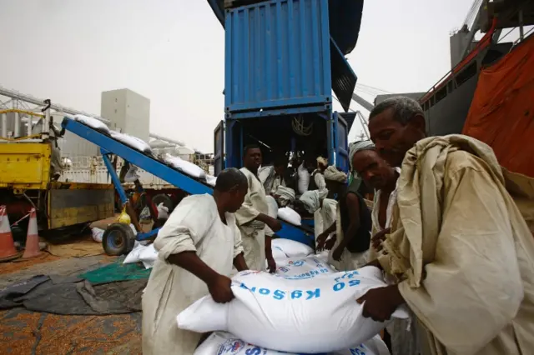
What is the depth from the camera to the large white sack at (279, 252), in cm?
350.8
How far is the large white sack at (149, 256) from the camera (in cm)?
403.3
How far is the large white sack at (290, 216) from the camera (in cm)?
402.0
